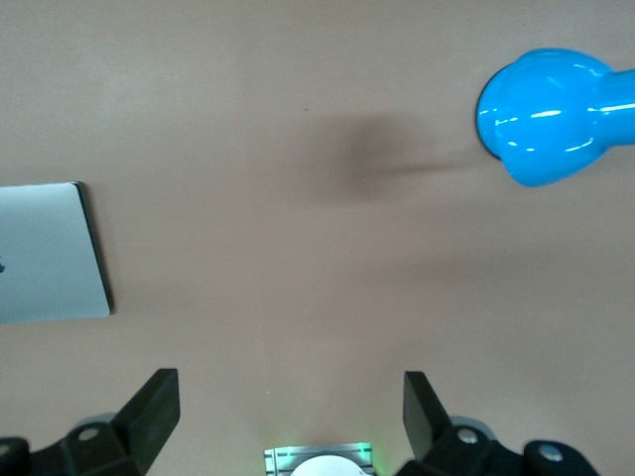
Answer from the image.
- Estimate the distance from the camera to the laptop at (44, 254). (Unit: cm)
- About 56.5 cm.
- Say which is more distant from the camera: the spot at pixel (493, 151) or the spot at pixel (299, 408).
- The spot at pixel (299, 408).
- What depth does the camera see the spot at pixel (127, 433) at? (Unit: cm)
- About 11.2 cm.
- What's the depth of the spot at pixel (578, 268) in this frame? (Unit: cm)
- About 61.4 cm.
- What's the range from the camera to the spot at pixel (463, 337)? (Unit: cm)
- About 64.1 cm.
- How far is it from the laptop at (44, 254) over to the spot at pixel (299, 408)? (Unit: cm)
- About 47.3 cm.
